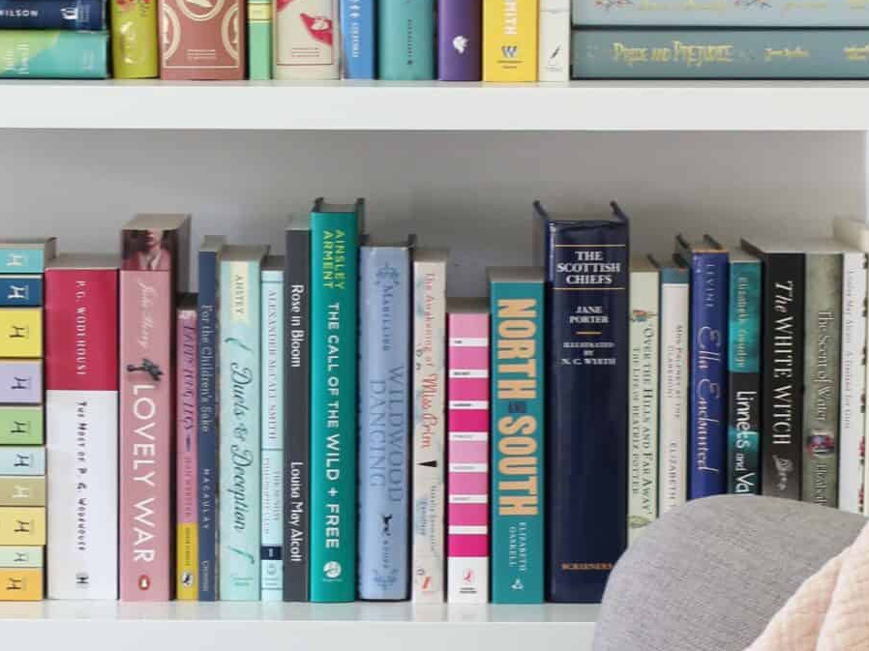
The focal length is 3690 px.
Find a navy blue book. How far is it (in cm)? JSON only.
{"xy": [586, 397], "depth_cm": 231.7}
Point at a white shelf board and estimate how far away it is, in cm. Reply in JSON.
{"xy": [138, 630], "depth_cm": 228.2}
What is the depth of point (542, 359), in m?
2.322
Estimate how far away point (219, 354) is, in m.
2.325
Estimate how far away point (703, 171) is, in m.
2.503
